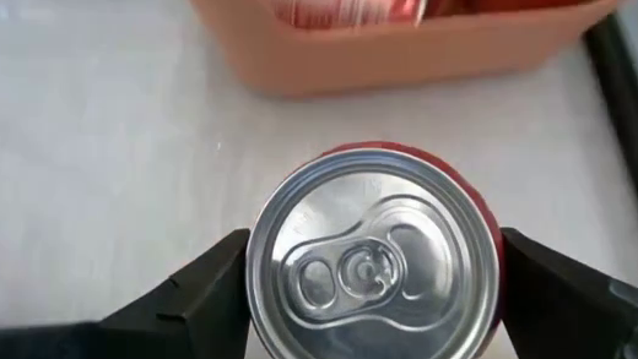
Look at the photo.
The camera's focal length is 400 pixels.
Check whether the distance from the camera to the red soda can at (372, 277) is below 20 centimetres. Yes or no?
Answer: Yes
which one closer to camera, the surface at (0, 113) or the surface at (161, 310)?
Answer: surface at (161, 310)
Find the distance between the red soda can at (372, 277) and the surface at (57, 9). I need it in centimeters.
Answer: 34.3
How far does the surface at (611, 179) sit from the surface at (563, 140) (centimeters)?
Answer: 4.2
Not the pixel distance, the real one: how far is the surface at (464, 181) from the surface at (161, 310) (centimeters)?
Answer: 6.7
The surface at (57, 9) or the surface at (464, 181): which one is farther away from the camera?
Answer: surface at (57, 9)
